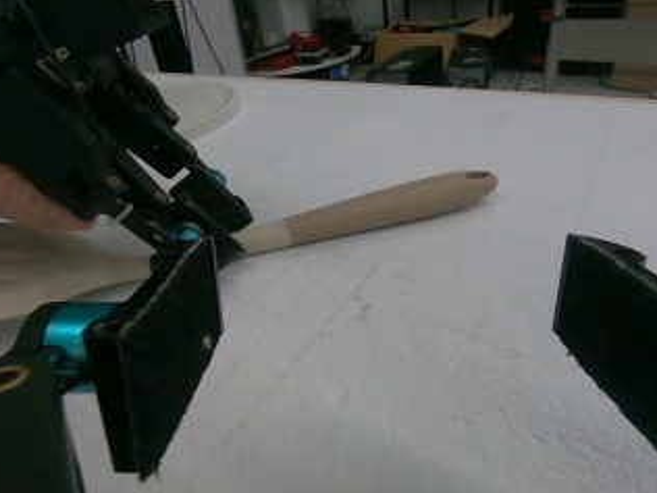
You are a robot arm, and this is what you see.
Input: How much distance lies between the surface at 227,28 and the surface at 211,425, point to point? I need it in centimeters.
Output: Around 245.8cm
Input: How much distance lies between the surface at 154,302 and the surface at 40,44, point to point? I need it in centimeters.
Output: Around 14.2cm
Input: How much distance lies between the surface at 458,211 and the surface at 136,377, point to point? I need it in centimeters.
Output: Around 20.5cm
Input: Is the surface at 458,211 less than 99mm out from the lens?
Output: No
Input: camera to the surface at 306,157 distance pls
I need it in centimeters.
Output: Around 33.0cm
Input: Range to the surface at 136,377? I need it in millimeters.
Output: Around 67mm
